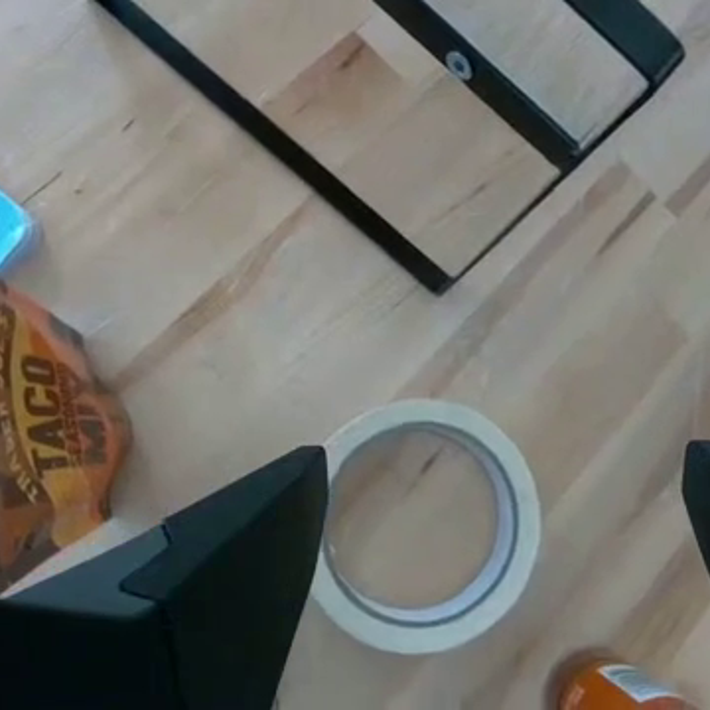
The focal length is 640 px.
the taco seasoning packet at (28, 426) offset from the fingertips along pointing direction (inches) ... 2
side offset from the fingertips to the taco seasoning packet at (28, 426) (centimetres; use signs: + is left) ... 12
